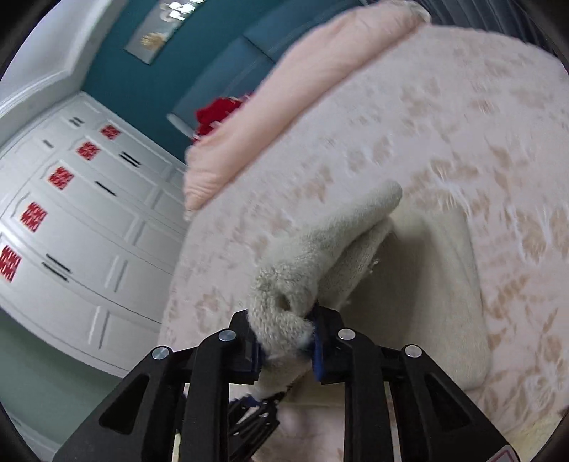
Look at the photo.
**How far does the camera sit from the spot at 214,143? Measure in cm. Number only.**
109.2

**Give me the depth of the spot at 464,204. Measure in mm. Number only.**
228

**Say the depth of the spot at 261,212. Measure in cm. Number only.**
62.6

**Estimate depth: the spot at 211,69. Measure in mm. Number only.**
1331

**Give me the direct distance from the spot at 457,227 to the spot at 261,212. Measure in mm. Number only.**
500

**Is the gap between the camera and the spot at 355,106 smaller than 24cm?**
No

